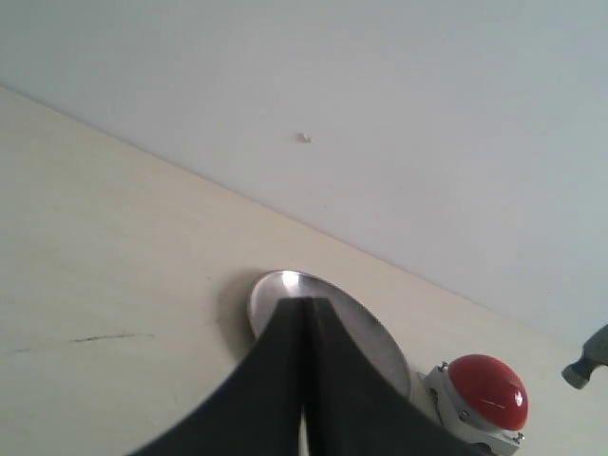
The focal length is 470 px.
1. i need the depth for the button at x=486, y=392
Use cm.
Looks like 48.5 cm.
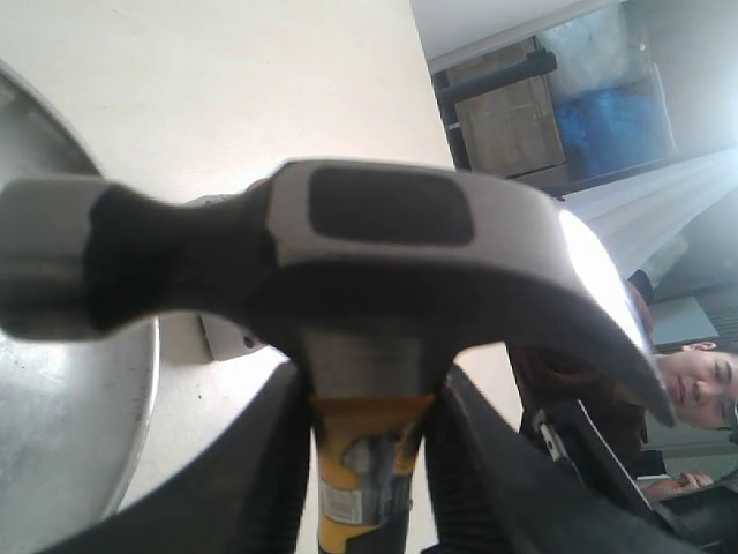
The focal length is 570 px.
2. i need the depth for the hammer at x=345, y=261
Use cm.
Looks like 6.6 cm.
